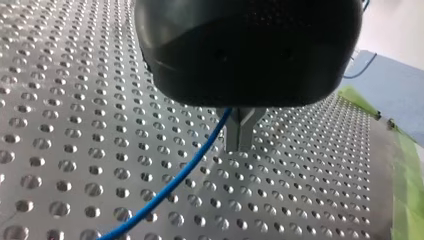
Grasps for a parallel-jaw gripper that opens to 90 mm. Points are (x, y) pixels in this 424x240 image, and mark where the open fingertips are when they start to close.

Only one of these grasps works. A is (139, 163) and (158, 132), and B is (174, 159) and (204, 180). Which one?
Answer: B

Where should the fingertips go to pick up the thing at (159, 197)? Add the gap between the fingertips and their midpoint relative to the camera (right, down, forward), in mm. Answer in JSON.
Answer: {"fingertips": [[164, 160], [203, 189]], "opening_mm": 30, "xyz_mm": [-19, 27, 182]}

